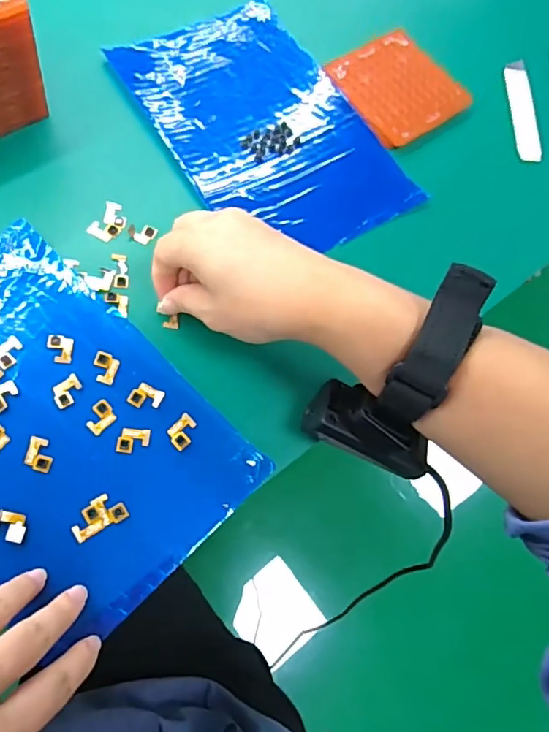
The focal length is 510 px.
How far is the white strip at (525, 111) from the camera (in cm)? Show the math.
Edges: (513, 62), (531, 163)
Actual size ≈ 8.3 cm
Size in the image = √((531 - 513)² + (163 - 62)²) = 103 px
Distance from the camera = focal length × actual size / size in the image = 510 × 8.3 / 103 = 41.1 cm
